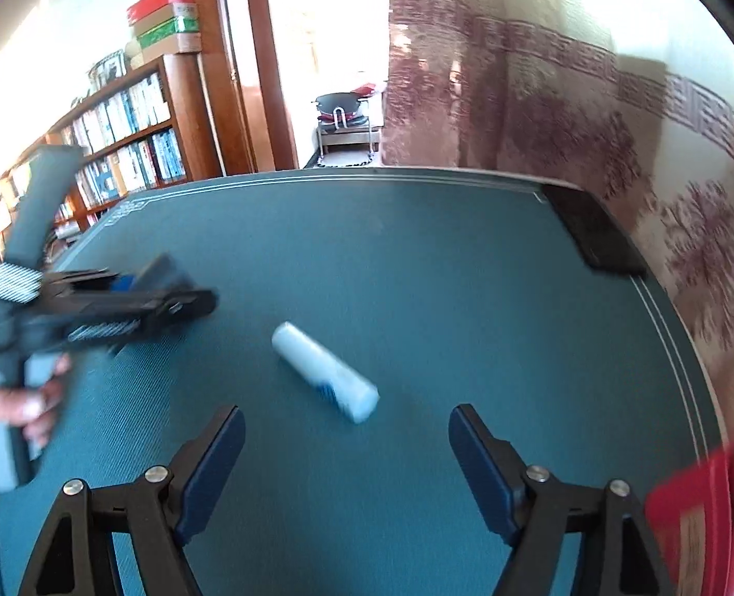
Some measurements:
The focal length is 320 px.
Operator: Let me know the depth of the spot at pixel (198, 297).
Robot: approx. 192 mm
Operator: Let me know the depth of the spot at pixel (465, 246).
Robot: approx. 261 mm
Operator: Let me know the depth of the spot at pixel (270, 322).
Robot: approx. 209 mm
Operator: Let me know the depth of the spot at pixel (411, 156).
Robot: approx. 412 mm
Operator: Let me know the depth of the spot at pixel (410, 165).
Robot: approx. 418 mm
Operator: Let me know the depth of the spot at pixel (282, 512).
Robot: approx. 120 mm
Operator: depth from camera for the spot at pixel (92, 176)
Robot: approx. 1001 mm
